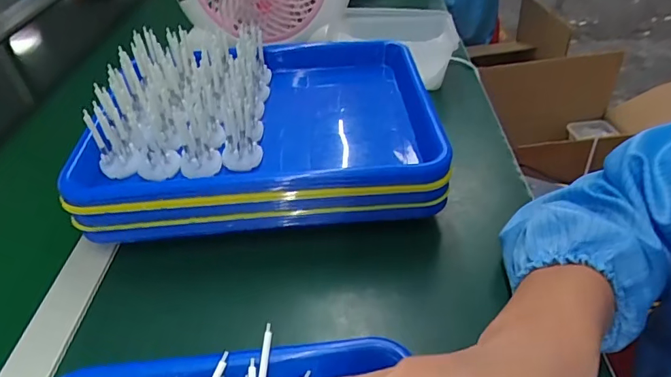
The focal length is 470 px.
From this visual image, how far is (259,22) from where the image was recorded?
619 mm

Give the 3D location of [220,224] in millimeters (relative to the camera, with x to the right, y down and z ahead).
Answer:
(-99, 31, 400)

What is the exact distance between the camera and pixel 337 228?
428 millimetres

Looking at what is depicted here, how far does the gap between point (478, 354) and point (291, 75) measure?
0.402 m

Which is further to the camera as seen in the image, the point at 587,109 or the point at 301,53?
the point at 587,109

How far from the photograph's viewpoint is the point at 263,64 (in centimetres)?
51.4

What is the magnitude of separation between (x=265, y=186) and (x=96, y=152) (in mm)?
160

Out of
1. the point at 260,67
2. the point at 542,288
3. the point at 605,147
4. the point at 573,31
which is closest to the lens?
the point at 542,288

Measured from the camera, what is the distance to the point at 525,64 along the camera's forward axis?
1.006 meters

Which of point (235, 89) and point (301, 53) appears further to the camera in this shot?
point (301, 53)

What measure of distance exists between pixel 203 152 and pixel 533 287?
285mm

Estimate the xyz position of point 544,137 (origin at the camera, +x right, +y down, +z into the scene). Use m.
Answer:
(0.519, -0.128, 1.162)

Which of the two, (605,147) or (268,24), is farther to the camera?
(605,147)

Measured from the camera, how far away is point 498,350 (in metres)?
0.221

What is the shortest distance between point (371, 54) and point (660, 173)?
30.9cm

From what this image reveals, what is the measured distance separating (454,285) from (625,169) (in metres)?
0.160

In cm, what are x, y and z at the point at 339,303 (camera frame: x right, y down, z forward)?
(0.3, 9.3, 37.9)

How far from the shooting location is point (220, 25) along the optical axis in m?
0.626

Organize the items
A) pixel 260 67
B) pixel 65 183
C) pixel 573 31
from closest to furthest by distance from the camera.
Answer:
pixel 65 183
pixel 260 67
pixel 573 31

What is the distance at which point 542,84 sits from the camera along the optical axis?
1064mm

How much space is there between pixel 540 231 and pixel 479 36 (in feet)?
7.185

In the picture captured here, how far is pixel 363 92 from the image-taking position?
1.656 feet

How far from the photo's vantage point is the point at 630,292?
0.291 metres
